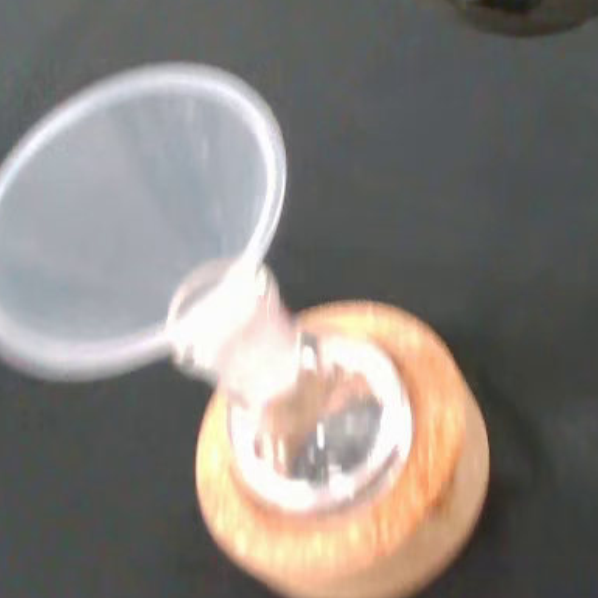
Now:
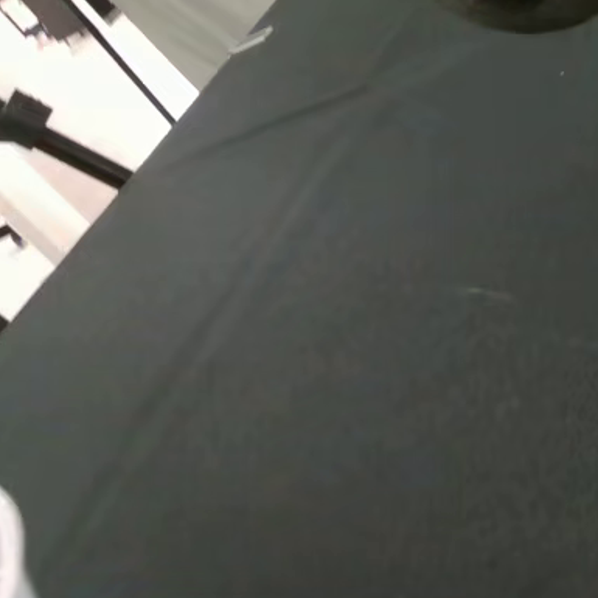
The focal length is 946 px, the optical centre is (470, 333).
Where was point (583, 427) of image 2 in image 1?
[546, 139]
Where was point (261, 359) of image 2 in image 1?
[218, 8]
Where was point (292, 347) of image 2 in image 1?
[253, 3]
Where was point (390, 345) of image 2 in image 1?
[361, 25]
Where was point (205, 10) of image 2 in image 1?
out of view
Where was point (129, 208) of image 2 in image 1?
out of view
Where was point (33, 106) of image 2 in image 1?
out of view
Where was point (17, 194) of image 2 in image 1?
out of view
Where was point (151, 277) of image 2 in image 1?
out of view
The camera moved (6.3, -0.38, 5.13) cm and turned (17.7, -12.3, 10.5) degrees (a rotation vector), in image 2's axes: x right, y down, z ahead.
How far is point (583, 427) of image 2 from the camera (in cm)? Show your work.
Match in image 1: (546, 139)
Lens distortion: small
Without the rotation = (546, 139) rotated by (-17.7, 12.3, -10.5) degrees = (744, 402)
Shift in x = 744 - 583 = 161 px
Pixels from centre = 744 - 470 = 274 px
Depth = (focal length * move right - pixels from centre * move ahead) / shift = (946 * 6.3 - 274 * 5.13) / 161 = (5959.8 - 1405.62) / 161 = 4554.18 / 161 = 28.3 cm
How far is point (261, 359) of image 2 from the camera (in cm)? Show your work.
Match in image 1: (218, 8)
Lens distortion: small
Without the rotation = (218, 8) rotated by (-17.7, 12.3, -10.5) degrees = (410, 346)
Shift in x = 410 - 261 = 149 px
Pixels from centre = 410 - 470 = -60 px
Depth = (focal length * move right - pixels from centre * move ahead) / shift = (946 * 6.3 - (-60) * 5.13) / 149 = (5959.8 - (-307.8)) / 149 = 6267.6 / 149 = 42.1 cm
